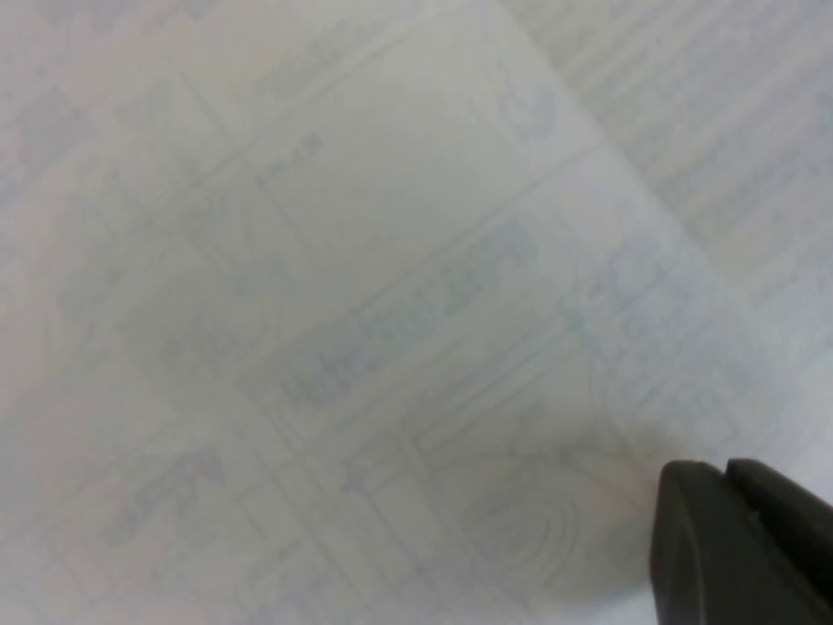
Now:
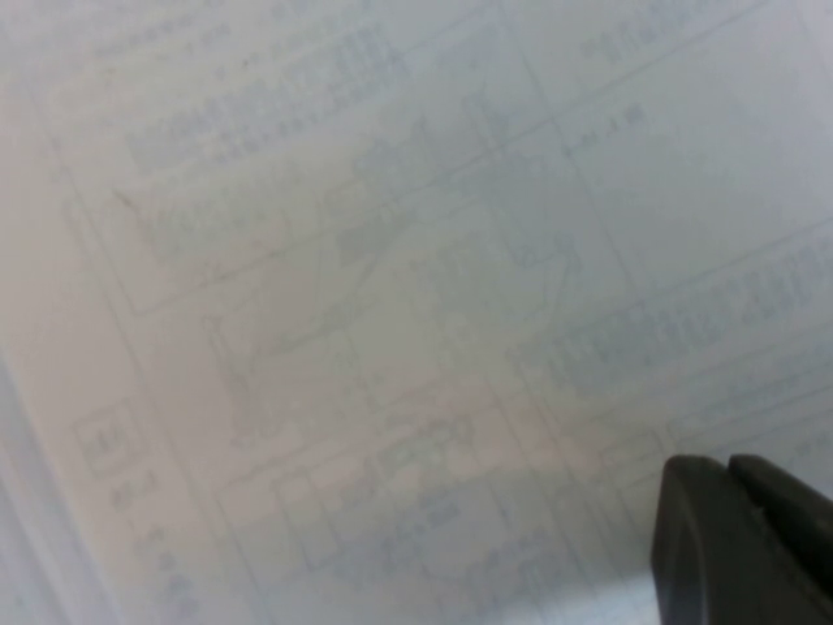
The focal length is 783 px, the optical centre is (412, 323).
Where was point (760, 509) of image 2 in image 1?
on the gripper
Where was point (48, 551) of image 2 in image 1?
out of view
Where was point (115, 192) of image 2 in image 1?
out of view
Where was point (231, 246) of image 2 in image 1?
out of view
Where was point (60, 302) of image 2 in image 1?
out of view
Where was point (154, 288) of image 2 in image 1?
out of view
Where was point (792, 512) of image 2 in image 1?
on the gripper
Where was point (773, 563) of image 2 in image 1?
on the gripper
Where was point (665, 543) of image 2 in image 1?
on the gripper
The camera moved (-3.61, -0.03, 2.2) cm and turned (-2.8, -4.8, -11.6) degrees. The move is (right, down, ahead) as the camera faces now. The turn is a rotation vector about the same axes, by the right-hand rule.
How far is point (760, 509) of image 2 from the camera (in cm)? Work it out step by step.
In image 1: it moves with the camera, so can't triangulate
Depth ≈ 9.6 cm
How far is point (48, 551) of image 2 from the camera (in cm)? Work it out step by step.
In image 1: out of view, so can't triangulate
Depth ≈ 13.2 cm
